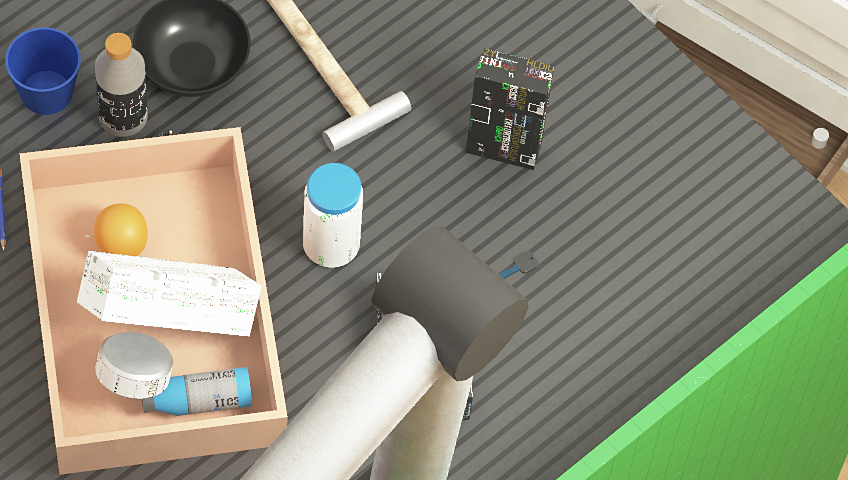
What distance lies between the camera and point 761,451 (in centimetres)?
382.7

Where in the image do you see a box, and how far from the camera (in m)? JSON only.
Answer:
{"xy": [509, 108], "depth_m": 3.667}

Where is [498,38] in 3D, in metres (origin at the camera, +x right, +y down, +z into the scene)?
(0.092, -0.248, 3.862)

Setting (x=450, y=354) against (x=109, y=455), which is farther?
(x=109, y=455)

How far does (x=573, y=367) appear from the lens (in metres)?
3.65

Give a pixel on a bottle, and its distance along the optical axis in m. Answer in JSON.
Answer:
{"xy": [121, 87], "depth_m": 3.669}

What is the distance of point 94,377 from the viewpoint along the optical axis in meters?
3.61

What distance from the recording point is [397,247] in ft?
12.19

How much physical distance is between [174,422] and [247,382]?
9.9 cm

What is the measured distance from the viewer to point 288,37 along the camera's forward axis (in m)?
3.85

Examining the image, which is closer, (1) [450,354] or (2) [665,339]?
(1) [450,354]

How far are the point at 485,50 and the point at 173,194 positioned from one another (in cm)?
41.5

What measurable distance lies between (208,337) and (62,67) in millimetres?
399

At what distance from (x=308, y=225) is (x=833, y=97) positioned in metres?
1.33

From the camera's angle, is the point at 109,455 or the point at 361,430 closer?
the point at 361,430

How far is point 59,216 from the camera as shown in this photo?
3.71 m

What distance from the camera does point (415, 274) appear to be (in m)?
2.92

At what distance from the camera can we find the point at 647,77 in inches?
151.41

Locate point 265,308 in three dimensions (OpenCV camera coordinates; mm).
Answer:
(-181, 78, 3586)
